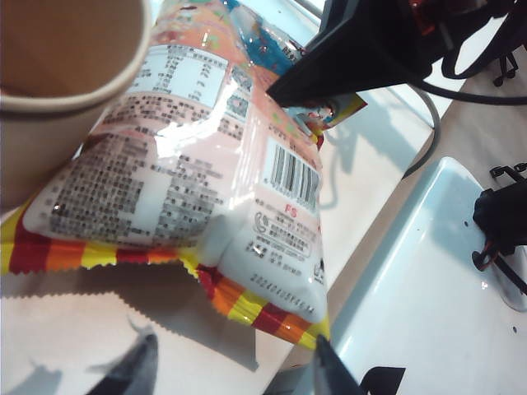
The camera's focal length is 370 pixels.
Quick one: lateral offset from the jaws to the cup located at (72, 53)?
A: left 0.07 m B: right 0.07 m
A

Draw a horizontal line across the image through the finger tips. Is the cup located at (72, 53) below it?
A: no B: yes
A

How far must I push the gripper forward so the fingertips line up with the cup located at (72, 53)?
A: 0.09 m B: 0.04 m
A

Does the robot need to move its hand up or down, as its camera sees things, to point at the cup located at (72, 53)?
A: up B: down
A

